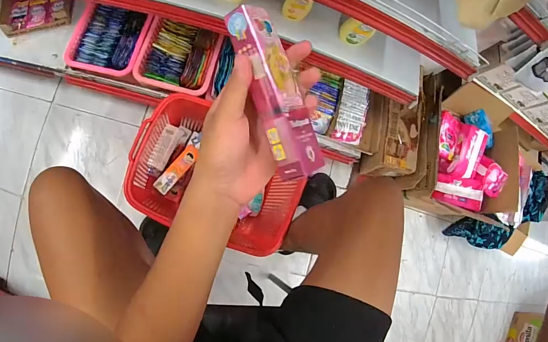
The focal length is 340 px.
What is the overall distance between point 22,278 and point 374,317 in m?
0.913

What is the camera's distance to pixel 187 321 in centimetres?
32.4

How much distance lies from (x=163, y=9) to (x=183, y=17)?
0.050 metres

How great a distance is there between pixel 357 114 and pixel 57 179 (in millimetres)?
815

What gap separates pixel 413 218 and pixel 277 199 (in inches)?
22.80

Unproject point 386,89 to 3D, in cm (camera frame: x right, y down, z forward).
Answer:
(27.0, -19.3, 76.2)

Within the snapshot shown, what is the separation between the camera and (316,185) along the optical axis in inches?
40.78

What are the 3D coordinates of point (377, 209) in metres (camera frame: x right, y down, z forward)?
(0.172, 0.063, 0.538)

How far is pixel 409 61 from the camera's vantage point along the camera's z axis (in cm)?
76.8

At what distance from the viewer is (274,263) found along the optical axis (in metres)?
1.007

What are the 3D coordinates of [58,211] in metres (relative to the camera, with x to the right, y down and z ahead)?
(-0.276, 0.052, 0.370)

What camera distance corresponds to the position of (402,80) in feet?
2.496

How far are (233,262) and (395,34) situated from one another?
72.8cm

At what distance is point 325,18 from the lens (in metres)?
0.696

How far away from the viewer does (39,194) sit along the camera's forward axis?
0.376 meters

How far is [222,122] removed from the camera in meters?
0.275

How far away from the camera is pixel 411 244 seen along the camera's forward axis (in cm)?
119.0
